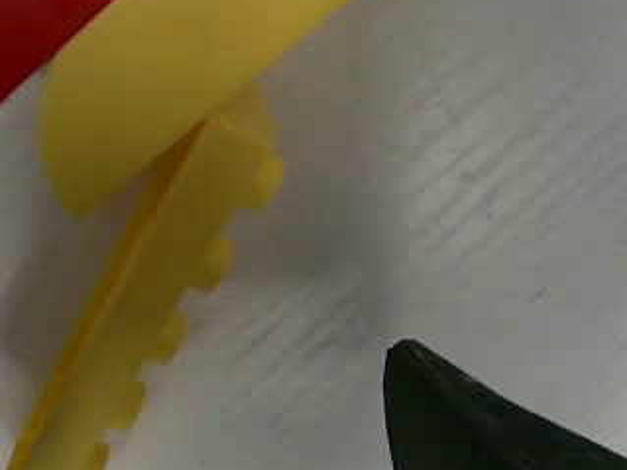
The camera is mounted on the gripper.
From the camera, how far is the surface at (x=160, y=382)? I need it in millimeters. 156 mm
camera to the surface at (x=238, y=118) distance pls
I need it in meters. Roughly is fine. 0.11 m
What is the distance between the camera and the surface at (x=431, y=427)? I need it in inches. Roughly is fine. 5 in
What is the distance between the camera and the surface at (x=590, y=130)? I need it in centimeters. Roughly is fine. 14 cm
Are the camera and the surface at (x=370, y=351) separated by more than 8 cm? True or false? true
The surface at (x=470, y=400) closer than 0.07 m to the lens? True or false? false
